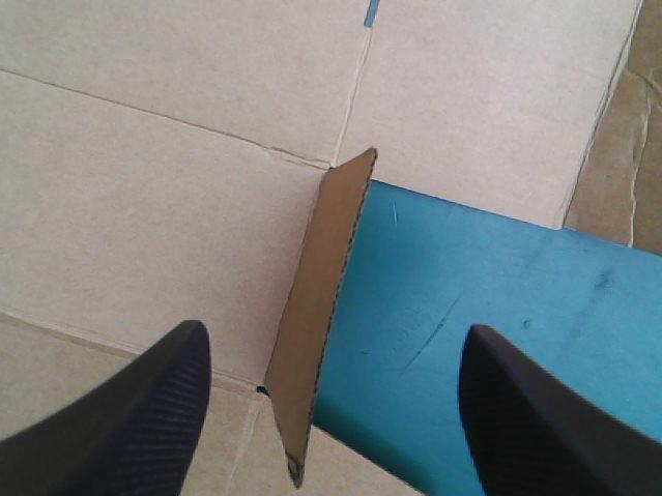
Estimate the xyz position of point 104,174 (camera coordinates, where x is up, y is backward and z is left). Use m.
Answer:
(0.032, -0.225, 0.100)

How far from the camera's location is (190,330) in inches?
4.36

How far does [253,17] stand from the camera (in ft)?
0.700

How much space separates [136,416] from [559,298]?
193mm

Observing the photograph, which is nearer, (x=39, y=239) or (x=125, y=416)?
(x=125, y=416)

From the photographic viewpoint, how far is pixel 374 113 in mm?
217

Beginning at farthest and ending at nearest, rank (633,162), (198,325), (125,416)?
(633,162) > (198,325) > (125,416)

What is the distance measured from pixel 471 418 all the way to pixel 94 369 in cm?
18.6

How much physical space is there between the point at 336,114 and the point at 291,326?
0.091 metres

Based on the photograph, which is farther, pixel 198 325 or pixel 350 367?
pixel 350 367

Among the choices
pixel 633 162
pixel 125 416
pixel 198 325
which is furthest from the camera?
pixel 633 162

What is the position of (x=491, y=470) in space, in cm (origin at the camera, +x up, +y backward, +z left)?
(-4.4, -10.4, -3.2)

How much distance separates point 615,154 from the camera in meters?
0.208

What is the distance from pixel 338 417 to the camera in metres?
0.238

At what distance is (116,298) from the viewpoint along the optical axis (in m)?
0.232

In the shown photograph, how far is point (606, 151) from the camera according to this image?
211mm

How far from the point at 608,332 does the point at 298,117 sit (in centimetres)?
16.4

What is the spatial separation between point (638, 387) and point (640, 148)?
105 millimetres

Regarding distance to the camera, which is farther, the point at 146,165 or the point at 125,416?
the point at 146,165

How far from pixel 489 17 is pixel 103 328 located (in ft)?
0.707

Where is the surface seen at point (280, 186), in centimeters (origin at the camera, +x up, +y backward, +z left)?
(2.7, -22.2, 2.2)

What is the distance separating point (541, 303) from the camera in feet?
0.741

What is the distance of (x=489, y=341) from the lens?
11.0 cm
